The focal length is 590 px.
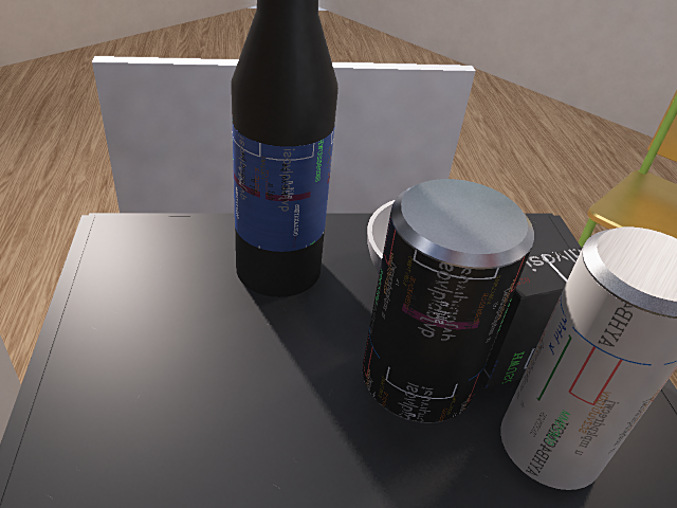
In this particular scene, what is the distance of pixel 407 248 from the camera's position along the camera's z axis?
26.3cm

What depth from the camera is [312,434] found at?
1.042ft

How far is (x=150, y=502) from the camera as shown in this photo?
0.280 metres

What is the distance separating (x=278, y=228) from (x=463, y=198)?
121 mm

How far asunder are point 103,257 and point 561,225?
0.356 m

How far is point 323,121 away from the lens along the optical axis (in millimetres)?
323

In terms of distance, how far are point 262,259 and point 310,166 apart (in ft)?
0.243

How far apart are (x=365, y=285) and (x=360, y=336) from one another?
4.8cm

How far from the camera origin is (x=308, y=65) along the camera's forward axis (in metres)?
0.303

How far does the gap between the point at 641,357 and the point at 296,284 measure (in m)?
0.214

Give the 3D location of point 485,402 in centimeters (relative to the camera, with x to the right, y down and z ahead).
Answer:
(8.4, 8.6, 34.5)

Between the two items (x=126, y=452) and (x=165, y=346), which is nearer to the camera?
(x=126, y=452)

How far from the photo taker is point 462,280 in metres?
0.258

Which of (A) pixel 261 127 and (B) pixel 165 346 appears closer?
(A) pixel 261 127

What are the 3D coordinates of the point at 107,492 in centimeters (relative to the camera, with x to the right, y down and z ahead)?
(-11.2, 11.6, 28.1)

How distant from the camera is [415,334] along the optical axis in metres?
0.286

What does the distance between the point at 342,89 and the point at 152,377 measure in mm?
673

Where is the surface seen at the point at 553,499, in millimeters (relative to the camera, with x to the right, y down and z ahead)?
(108, 124, 304)

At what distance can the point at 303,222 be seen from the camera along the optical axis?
0.360 m

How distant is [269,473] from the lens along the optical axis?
298mm
